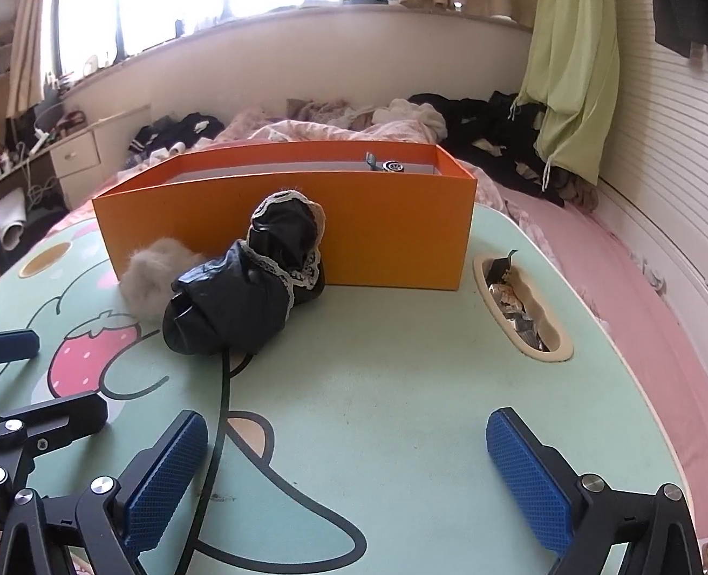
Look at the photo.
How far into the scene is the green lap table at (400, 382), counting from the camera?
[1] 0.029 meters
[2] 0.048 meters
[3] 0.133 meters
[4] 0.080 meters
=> 3
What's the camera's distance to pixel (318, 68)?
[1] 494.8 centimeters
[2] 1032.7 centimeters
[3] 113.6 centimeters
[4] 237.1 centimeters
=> 3
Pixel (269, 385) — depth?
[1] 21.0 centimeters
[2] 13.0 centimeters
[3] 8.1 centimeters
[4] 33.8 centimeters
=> 2
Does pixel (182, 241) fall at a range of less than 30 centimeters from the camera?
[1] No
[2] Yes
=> 2
